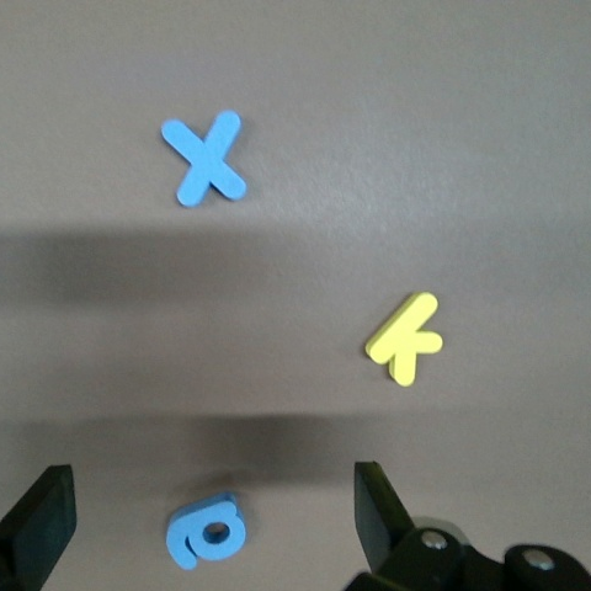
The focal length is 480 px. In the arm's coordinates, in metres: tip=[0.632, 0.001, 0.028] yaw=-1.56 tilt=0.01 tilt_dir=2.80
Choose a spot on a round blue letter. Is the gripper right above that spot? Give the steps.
Round blue letter: pixel (208, 533)
Spot straight below the gripper: (219, 435)
Offset right in the picture ≈ -0.005 m
Offset up in the picture ≈ -0.043 m
Picture right, in the arm's axes = (cos(yaw), sin(yaw)) = (cos(-1.56), sin(-1.56)) = (0.011, -1.000)
Picture up, in the arm's axes = (-sin(yaw), cos(yaw)) = (1.000, 0.011)
Move = offset right × picture right + offset up × picture up = -0.005 × (0.011, -1.000) + (-0.043) × (1.000, 0.011) = (-0.043, 0.005) m
Goal = tip + move = (0.632, 0.001) + (-0.043, 0.005) = (0.589, 0.006) m
Distance to move = √((-0.043)² + 0.005²) = 0.043 m
Lined up (within 0.02 m)? 0.043 ≥ 0.02, so no
